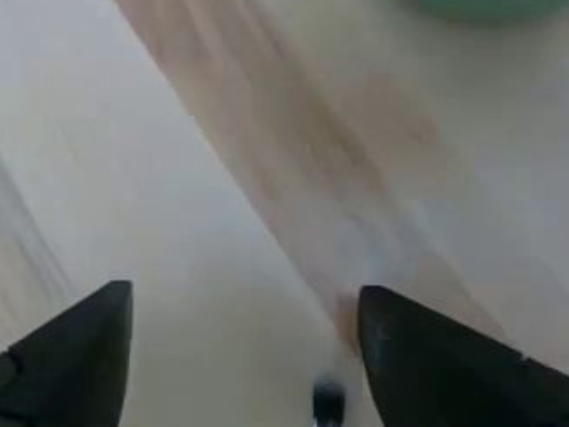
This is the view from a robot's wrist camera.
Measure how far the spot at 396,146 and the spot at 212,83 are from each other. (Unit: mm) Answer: Straight line: 44 mm.
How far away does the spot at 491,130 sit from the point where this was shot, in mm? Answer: 133 mm from the camera.
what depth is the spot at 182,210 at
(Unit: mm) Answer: 127 mm.
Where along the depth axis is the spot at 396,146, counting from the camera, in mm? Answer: Its depth is about 132 mm.
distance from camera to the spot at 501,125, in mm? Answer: That's 134 mm.
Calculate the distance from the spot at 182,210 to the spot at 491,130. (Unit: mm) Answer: It comes to 70 mm.
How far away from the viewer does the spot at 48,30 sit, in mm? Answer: The spot at 48,30 sits about 135 mm away.
